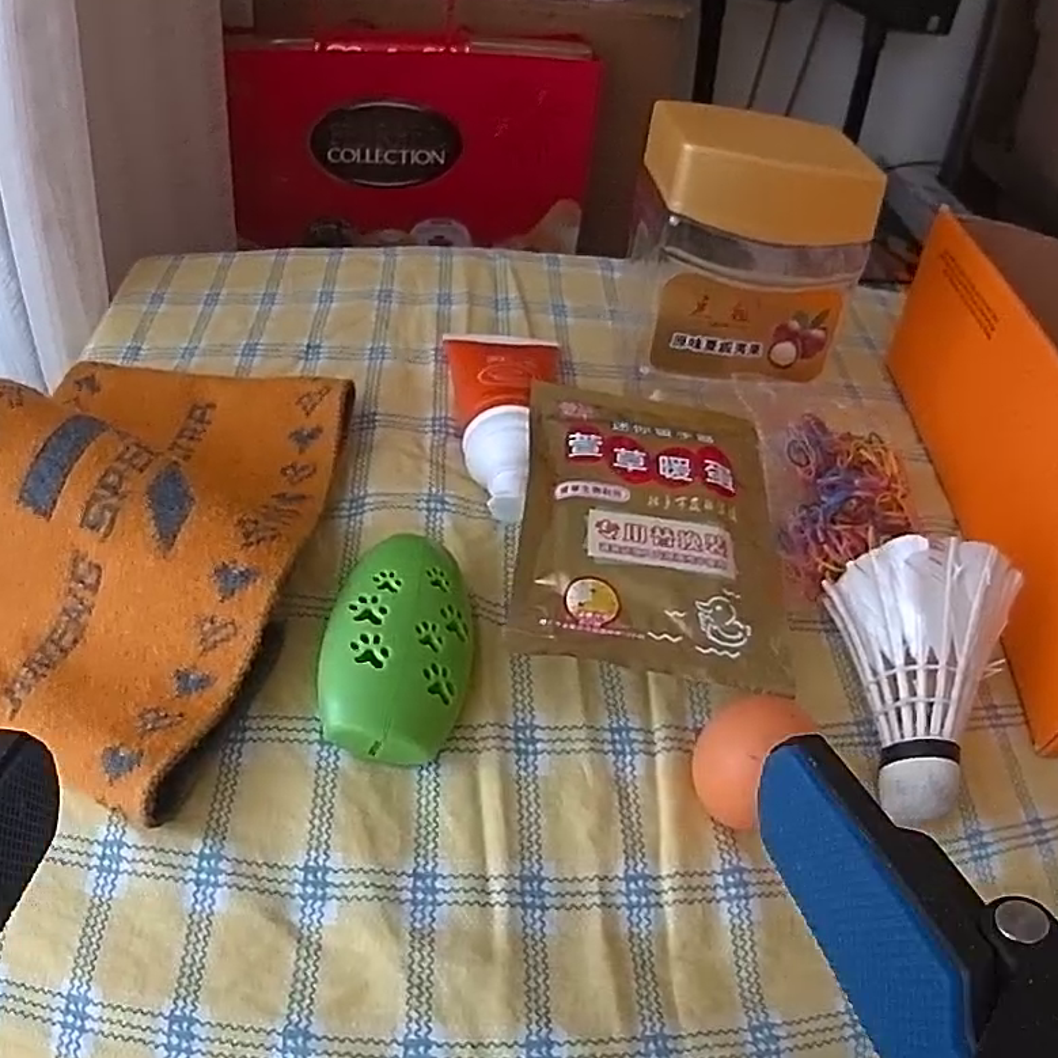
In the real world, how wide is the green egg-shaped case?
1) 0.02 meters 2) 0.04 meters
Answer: 2
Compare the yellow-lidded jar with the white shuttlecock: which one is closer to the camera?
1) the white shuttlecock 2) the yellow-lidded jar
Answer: 1
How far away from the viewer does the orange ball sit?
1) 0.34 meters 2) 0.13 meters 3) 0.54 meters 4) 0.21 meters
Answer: 4
